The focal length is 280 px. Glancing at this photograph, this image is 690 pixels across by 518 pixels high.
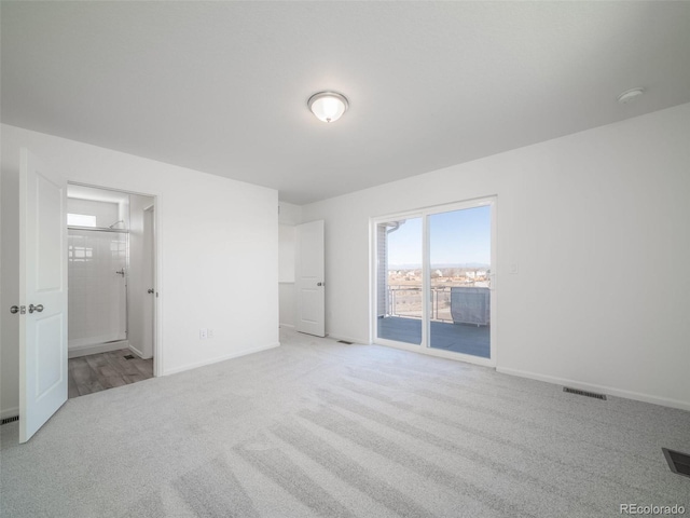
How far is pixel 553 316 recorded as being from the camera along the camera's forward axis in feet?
9.75

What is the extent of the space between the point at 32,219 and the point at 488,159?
174 inches

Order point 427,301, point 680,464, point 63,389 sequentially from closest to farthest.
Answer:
point 680,464, point 63,389, point 427,301

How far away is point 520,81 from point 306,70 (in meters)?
1.51

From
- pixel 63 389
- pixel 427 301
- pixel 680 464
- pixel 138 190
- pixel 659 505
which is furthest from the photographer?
pixel 427 301

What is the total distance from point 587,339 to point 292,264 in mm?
5531

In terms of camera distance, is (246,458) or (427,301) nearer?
(246,458)

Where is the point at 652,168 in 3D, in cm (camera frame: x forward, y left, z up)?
(250, -272, 80)

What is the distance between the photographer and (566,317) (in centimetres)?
290

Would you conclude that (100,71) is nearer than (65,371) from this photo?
Yes

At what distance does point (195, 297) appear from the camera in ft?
12.1

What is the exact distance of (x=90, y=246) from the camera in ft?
15.6

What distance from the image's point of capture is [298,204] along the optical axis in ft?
18.8

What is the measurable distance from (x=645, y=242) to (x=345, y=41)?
119 inches

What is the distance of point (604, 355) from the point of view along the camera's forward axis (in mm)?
2693

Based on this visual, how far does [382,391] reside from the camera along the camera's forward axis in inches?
111

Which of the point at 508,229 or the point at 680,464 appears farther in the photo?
the point at 508,229

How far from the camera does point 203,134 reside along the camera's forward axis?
274cm

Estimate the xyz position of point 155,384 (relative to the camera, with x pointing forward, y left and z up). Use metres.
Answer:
(3.07, 2.05, -1.36)

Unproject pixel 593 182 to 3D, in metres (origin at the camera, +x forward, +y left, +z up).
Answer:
(2.77, -2.43, 0.74)

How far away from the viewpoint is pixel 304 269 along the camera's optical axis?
5496 millimetres

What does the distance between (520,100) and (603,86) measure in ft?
1.79

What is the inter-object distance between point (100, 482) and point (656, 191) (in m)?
4.64
